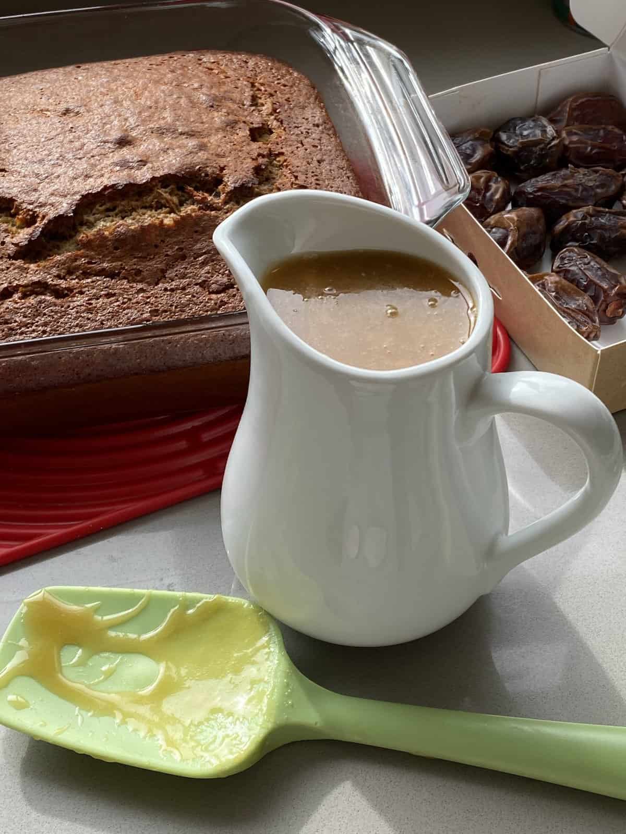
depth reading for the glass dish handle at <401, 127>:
0.607 metres
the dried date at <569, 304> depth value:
0.581 metres
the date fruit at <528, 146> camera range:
0.652 metres
